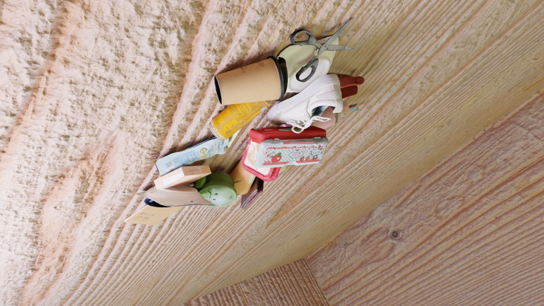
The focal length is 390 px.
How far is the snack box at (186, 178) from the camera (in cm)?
100.6
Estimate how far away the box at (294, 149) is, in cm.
99.3
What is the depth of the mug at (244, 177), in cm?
118.2
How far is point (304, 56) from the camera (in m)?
0.87
